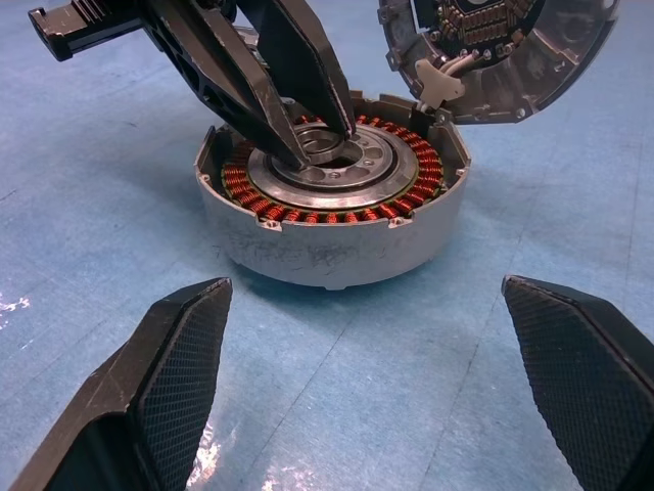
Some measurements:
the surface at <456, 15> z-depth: 143mm
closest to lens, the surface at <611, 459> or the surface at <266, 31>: the surface at <611, 459>
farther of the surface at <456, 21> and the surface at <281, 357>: the surface at <456, 21>
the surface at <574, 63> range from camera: 111mm
